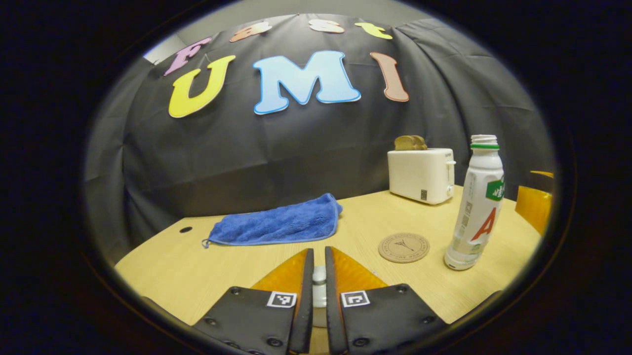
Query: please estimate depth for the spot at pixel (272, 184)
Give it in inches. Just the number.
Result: 21.7
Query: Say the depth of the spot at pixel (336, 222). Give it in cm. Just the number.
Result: 35.7
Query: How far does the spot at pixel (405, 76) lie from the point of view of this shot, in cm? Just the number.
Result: 54.0
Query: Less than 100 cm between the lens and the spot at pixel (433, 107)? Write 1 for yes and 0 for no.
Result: 1
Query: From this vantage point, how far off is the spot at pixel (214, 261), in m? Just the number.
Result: 0.238
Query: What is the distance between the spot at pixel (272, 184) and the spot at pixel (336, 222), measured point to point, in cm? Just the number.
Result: 29.8
